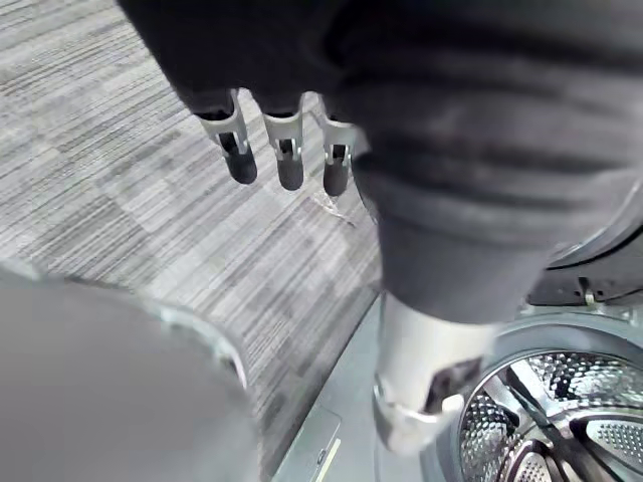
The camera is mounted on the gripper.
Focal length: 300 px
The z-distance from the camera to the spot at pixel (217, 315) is 583 millimeters.
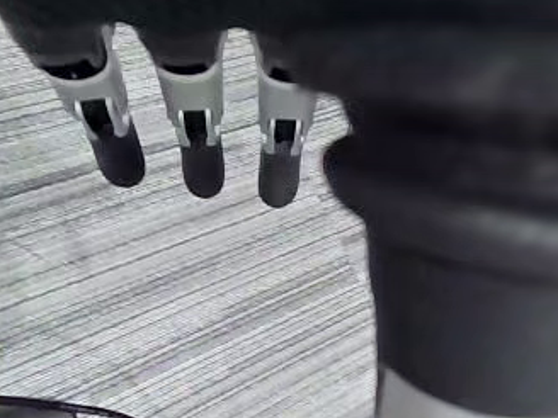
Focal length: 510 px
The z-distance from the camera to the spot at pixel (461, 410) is 66 millimeters.
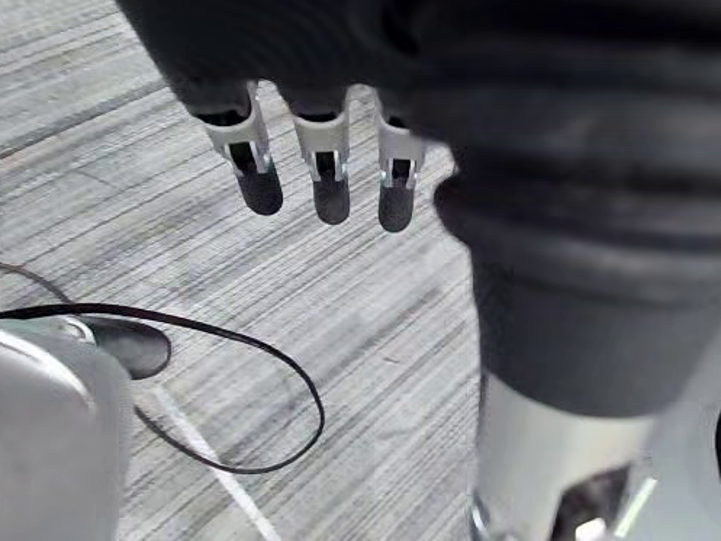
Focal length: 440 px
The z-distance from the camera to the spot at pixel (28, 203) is 512 millimeters.
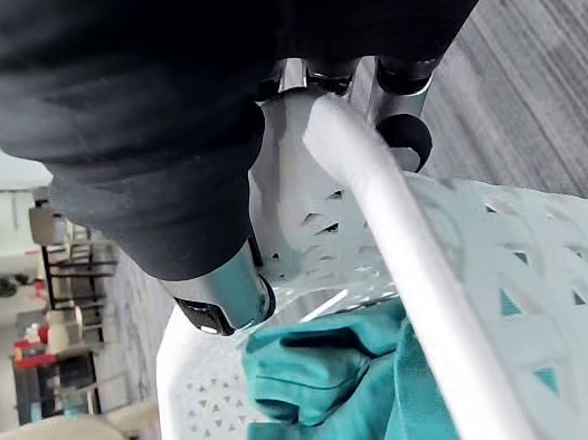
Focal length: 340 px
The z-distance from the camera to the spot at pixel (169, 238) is 67 millimeters.
